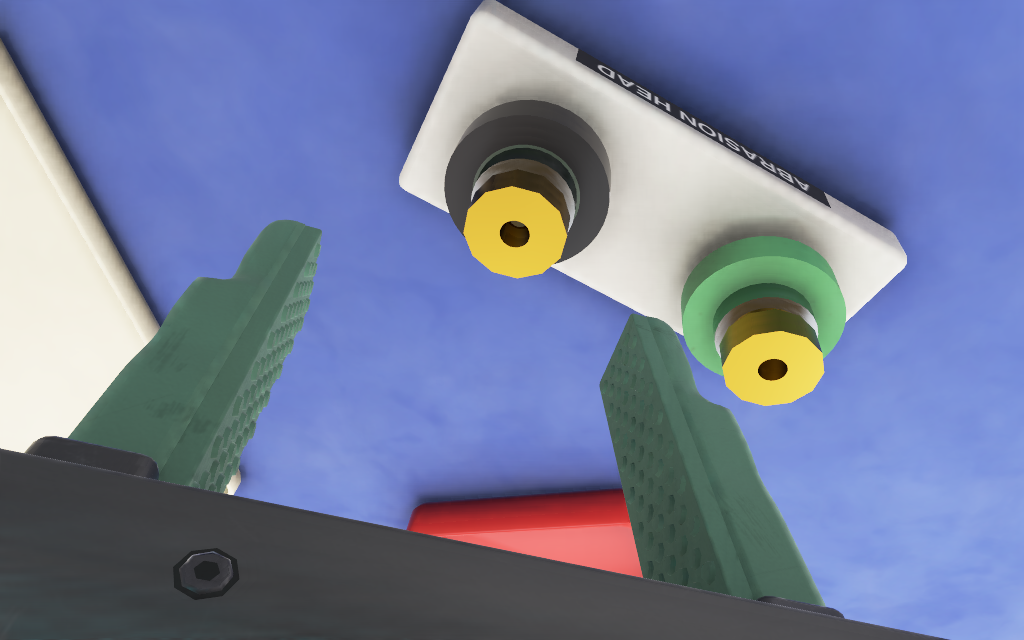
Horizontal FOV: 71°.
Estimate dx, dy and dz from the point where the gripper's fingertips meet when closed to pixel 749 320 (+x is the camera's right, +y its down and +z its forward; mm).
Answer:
(82, 2, 67)

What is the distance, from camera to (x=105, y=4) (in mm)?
258

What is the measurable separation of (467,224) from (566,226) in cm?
2.8

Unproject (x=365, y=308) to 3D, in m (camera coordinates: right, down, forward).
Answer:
(-0.066, -0.005, 0.323)

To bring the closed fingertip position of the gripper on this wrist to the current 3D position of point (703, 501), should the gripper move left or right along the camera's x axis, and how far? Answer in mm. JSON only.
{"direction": "right", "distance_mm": 37}

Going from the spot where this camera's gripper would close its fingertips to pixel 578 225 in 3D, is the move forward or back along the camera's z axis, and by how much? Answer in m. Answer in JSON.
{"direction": "forward", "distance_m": 0.075}

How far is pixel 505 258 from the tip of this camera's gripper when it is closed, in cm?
6.1

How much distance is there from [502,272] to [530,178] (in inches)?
1.15

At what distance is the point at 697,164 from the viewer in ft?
0.774

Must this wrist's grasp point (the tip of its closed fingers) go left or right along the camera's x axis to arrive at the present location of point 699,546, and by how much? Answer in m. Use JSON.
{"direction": "right", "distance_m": 0.035}

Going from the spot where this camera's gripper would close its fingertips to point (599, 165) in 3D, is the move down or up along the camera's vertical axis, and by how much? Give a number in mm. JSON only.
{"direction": "up", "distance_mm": 45}

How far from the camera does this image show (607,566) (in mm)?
402

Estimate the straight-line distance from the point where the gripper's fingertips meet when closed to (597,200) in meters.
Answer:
0.085

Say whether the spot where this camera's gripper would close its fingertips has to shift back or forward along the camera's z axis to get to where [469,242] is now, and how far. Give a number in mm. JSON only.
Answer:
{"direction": "forward", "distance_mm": 56}

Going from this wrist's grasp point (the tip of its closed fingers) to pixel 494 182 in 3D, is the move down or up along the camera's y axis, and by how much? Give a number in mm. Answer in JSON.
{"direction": "up", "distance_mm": 37}

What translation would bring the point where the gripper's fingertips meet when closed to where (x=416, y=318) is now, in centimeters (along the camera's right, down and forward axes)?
(-3.4, 0.1, 17.0)

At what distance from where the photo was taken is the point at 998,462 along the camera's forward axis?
32.2 cm

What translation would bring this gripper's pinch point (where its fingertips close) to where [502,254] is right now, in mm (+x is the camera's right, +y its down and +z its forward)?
(6, -17, 57)

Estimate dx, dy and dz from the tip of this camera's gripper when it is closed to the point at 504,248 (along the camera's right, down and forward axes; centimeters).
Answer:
(0.7, -1.9, 5.6)

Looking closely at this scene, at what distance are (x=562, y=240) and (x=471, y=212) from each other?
0.089ft
